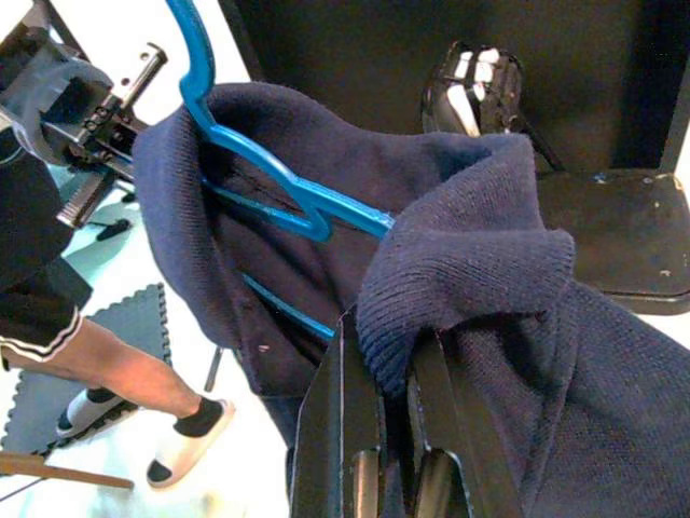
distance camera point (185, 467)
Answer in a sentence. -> From where the picture was taken, point (185, 467) is about 108.1 centimetres away.
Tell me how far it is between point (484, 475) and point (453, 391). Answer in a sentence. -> distance from point (484, 475) to point (453, 391) is roughly 1.3 centimetres
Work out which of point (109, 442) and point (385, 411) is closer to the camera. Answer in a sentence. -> Depth-wise, of point (109, 442) and point (385, 411), the nearer is point (385, 411).
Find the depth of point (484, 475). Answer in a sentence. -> Looking through the camera, point (484, 475) is about 6.2 centimetres away.
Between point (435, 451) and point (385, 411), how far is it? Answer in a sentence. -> Going straight from point (385, 411) to point (435, 451) covers 1.1 centimetres.
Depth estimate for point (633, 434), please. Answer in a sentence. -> The camera is separated from point (633, 434) by 10.1 centimetres.
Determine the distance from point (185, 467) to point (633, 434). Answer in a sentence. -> The segment joining point (185, 467) and point (633, 434) has a length of 118.9 centimetres.
